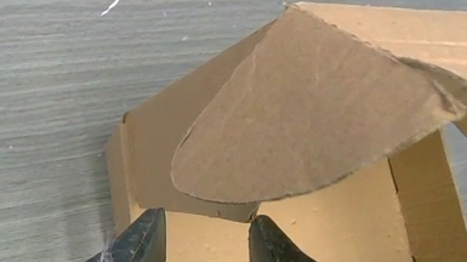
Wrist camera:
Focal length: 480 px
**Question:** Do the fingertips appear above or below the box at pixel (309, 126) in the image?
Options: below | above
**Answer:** below

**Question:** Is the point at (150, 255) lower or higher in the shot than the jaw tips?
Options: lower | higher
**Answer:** lower

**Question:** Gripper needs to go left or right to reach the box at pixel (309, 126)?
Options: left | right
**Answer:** right

